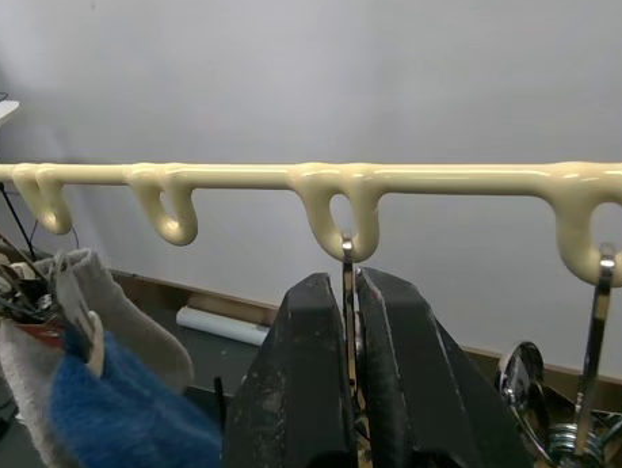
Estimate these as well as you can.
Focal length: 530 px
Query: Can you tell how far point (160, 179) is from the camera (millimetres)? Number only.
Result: 124
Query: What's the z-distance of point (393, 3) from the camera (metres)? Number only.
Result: 0.743
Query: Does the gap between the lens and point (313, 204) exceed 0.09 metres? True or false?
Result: True.
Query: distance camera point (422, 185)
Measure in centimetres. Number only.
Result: 10.4
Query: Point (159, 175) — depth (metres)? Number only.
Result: 0.124
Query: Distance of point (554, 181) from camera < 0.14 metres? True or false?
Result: True.
